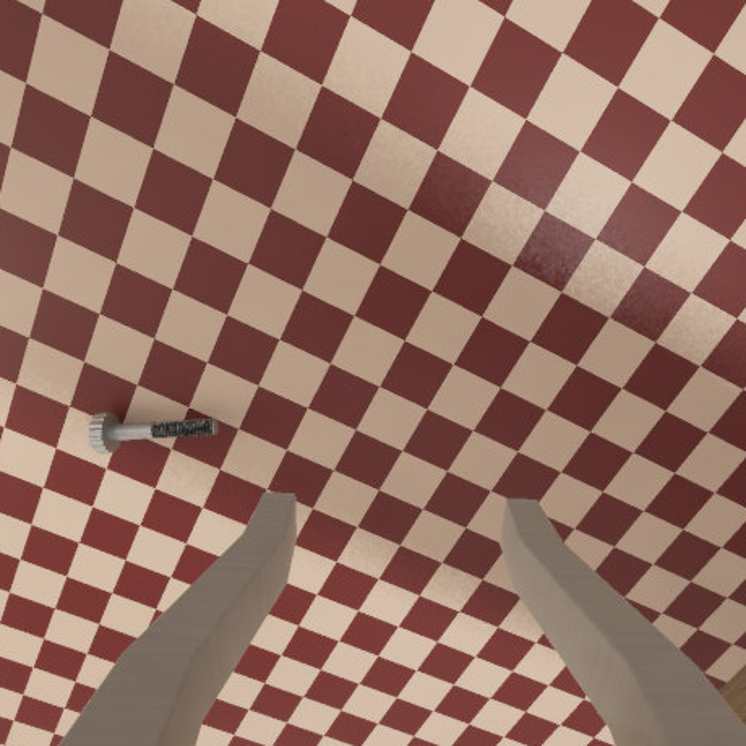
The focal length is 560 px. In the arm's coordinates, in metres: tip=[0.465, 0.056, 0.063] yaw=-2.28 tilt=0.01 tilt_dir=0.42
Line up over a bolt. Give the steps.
Bolt: at (115, 430)
Spot straight below the gripper: (394, 391)
Gap right in the picture ≈ -0.128 m
Gap up in the picture ≈ -0.019 m
Picture right, in the arm's axes = (cos(yaw), sin(yaw)) = (cos(-2.28), sin(-2.28)) = (-0.651, -0.759)
Picture up, in the arm's axes = (-sin(yaw), cos(yaw)) = (0.759, -0.651)
Move = gap right × picture right + gap up × picture up = -0.128 × (-0.651, -0.759) + (-0.019) × (0.759, -0.651) = (0.069, 0.110) m
New position = tip + move = (0.465, 0.056) + (0.069, 0.110) = (0.534, 0.166) m
Distance to move = √(0.069² + 0.110²) = 0.130 m
Lined up to begin with (within 0.02 m)? 0.130 ≥ 0.02, so no
